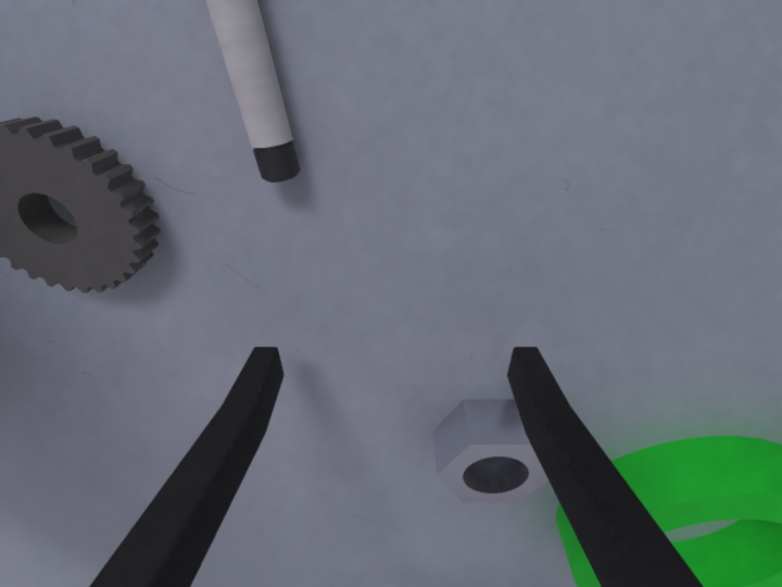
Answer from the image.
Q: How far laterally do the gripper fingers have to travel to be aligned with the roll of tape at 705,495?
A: Right by 117 mm.
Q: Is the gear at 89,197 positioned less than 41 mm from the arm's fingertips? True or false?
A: False.
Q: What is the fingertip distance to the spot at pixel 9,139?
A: 113 mm.
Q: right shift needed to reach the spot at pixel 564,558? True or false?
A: True.
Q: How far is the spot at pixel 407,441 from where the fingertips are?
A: 65 mm.
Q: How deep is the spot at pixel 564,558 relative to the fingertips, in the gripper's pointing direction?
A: 11 mm.
